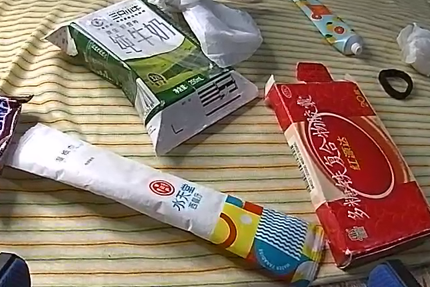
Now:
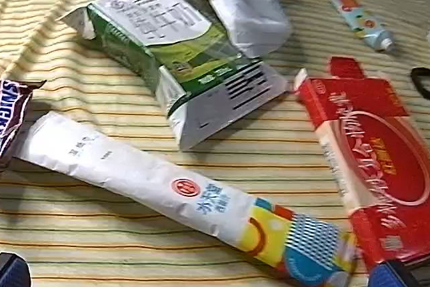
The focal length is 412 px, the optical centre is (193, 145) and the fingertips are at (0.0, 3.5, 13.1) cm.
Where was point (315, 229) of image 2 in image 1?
[284, 222]
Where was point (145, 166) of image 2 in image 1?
[125, 170]
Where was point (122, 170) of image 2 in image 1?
[104, 174]
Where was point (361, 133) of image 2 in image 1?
[326, 133]
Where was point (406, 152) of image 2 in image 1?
[371, 149]
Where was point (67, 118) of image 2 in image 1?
[53, 129]
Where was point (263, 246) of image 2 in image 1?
[233, 239]
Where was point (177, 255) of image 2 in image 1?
[156, 250]
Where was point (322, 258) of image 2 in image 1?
[291, 249]
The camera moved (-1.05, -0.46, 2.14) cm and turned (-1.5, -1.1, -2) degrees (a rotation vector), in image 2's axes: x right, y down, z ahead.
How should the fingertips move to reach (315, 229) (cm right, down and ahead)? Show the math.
Same point in image 1: (284, 222)
Lens distortion: too large to triangulate
Depth ≈ 21.4 cm
Right of the camera ≈ 6.6 cm
Down from the camera ≈ 4.6 cm
Offset = (right, down, depth) − fingertips = (6.6, 4.6, 21.4) − (0.0, 3.5, 13.1) = (6.6, 1.1, 8.3) cm
Would the fingertips close on that exact spot? no
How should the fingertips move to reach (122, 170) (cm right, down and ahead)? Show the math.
Same point in image 1: (104, 174)
Lens distortion: too large to triangulate
Depth ≈ 21.2 cm
Right of the camera = (x − centre x) × depth ÷ focal length = (122 − 193) × 21.2 ÷ 412 = -3.7 cm
Down from the camera = (y − centre y) × depth ÷ focal length = (170 − 145) × 21.2 ÷ 412 = 1.3 cm
Offset = (right, down, depth) − fingertips = (-3.7, 1.3, 21.2) − (0.0, 3.5, 13.1) = (-3.7, -2.2, 8.1) cm
Would the fingertips close on that exact spot? no
